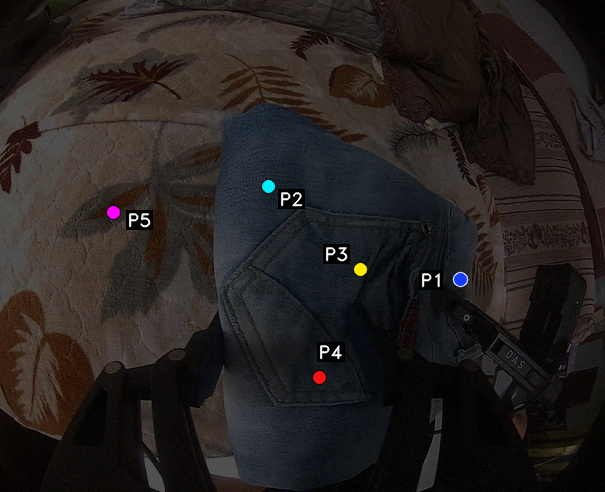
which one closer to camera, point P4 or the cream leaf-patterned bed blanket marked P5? Point P4.
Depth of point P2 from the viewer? 11 centimeters.
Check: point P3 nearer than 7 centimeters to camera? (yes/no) No.
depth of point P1 16 centimeters.
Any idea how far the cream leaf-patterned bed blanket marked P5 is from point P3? 16 centimeters.
